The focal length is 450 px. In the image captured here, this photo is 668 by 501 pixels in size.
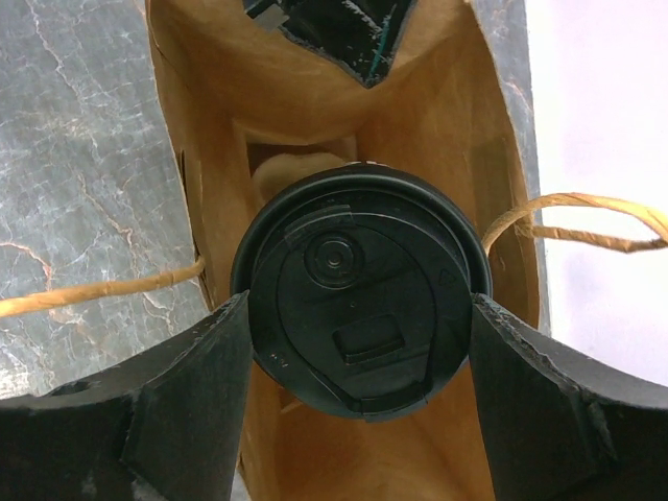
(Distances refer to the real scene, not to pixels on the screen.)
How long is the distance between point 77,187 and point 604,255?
0.676m

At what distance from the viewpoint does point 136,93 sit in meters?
0.407

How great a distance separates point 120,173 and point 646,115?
641 mm

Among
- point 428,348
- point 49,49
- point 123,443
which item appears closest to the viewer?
point 123,443

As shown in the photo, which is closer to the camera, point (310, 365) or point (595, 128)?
point (310, 365)

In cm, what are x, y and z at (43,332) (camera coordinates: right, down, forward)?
(-23.1, 6.6, 37.5)

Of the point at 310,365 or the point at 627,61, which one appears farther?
the point at 627,61

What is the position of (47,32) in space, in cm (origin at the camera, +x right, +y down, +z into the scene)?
(-22.7, -17.3, 37.4)

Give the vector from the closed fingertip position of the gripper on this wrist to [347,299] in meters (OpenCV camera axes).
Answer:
(-0.005, -0.002, -0.009)

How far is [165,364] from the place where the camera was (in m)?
0.090

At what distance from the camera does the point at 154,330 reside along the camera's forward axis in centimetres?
41.6

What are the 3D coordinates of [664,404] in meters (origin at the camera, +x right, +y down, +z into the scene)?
(0.044, 0.021, 0.057)

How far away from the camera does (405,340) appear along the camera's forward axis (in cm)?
14.3

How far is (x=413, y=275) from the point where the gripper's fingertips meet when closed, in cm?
2.2

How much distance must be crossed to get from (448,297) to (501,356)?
1.28 inches

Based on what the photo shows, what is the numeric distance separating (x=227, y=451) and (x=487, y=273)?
0.093 m

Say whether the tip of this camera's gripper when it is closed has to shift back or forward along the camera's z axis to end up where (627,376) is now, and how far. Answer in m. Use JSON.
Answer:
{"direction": "back", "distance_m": 0.071}

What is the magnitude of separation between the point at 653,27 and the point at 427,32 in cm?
55.7

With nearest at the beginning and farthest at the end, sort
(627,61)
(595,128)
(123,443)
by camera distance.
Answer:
(123,443), (627,61), (595,128)

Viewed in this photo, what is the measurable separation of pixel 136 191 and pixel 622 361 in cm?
69.5

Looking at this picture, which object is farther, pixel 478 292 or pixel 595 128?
pixel 595 128

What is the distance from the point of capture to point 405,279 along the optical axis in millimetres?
138

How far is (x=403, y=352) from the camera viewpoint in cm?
14.4

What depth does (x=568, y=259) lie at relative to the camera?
0.702m

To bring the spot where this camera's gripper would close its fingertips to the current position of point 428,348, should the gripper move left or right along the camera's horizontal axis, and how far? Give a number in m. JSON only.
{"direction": "right", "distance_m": 0.021}

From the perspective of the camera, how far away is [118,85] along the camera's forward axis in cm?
39.9

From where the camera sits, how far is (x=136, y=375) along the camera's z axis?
0.278 feet
